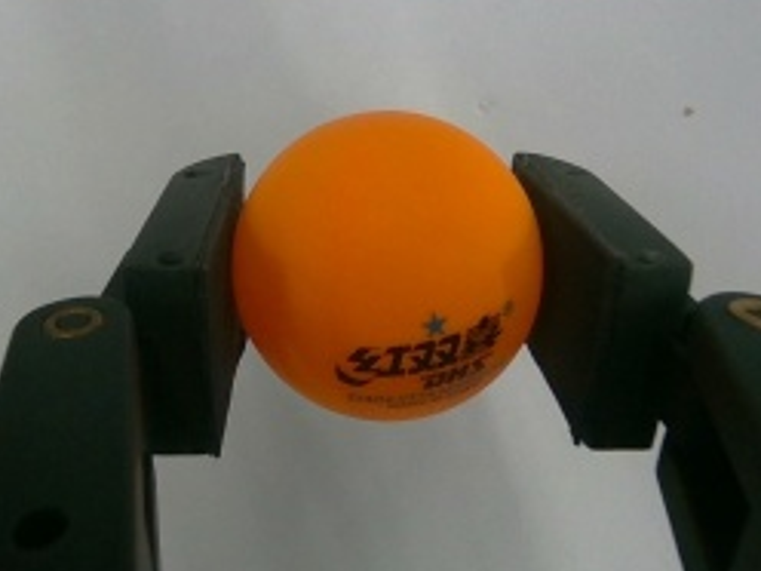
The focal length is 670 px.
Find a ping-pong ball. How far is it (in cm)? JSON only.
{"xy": [388, 259], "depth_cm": 8.2}
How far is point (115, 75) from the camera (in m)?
0.182
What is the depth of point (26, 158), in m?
0.186
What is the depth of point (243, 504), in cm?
18.0
